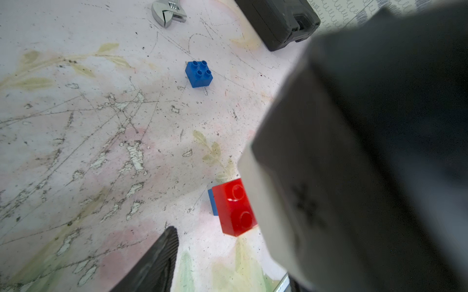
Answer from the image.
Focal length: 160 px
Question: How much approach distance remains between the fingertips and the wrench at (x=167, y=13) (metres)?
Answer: 0.272

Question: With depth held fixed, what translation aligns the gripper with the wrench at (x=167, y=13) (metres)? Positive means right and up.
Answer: [-0.105, 0.143]

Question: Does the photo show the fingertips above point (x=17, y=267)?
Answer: yes

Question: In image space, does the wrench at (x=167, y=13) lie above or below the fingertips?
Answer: above

